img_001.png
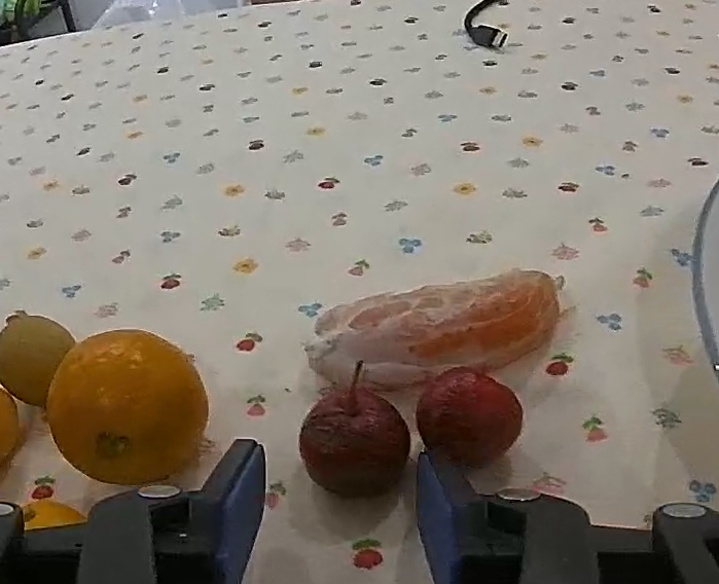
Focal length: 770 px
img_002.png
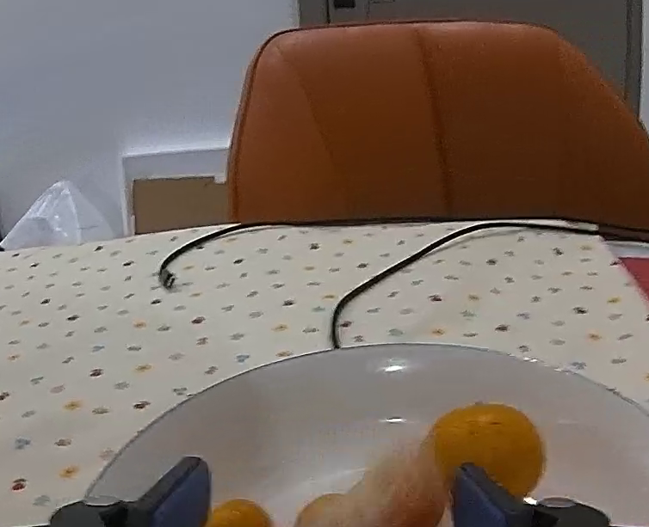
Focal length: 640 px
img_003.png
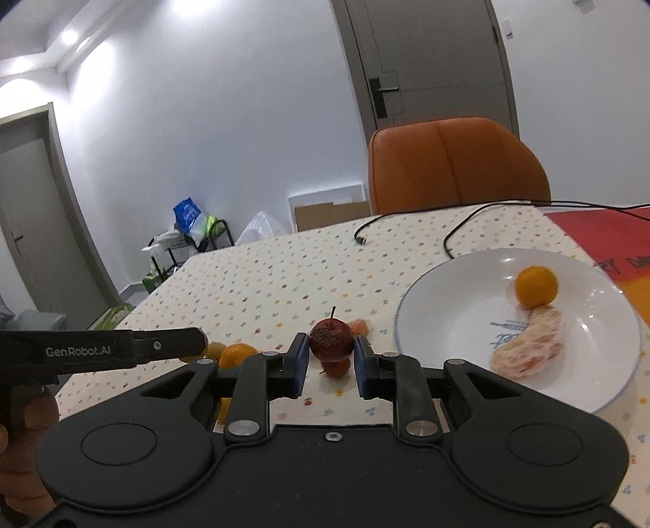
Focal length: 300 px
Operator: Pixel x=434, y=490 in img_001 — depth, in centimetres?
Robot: 11.9 cm.
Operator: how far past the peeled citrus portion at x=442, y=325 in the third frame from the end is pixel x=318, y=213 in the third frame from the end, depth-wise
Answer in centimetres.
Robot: 8.2 cm.
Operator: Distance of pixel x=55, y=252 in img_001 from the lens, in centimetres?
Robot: 28.1 cm.
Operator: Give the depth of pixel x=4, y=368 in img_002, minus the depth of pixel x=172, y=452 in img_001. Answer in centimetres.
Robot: 16.7 cm.
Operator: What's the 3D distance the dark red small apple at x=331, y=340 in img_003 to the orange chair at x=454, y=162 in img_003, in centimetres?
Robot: 66.3 cm.
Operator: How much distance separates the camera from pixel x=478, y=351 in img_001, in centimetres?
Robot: 19.8 cm.
